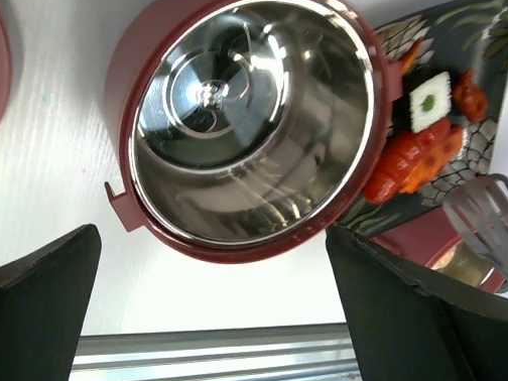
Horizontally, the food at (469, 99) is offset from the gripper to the right.
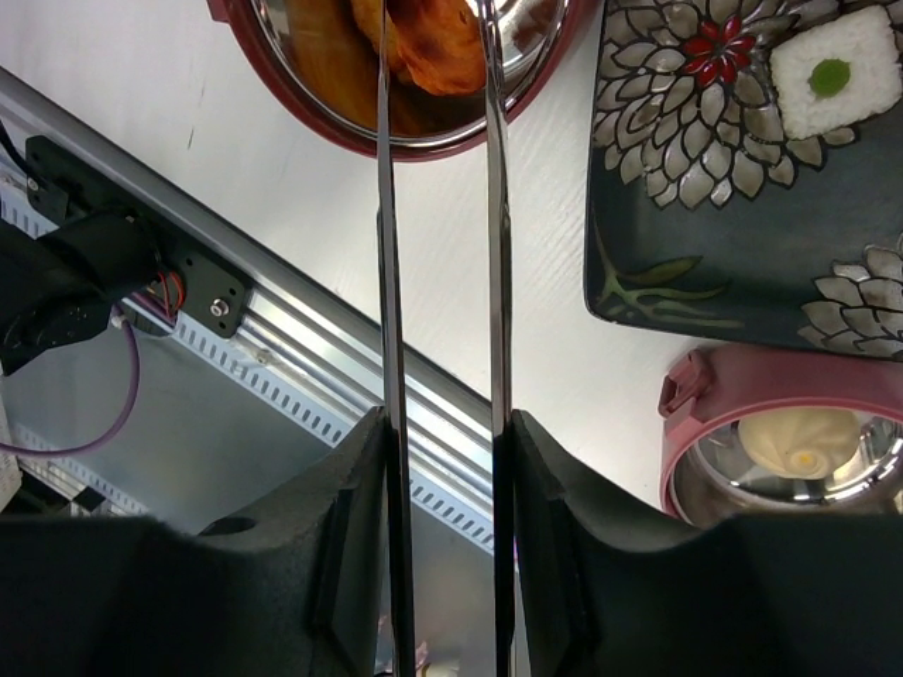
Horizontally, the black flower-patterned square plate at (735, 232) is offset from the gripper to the right.
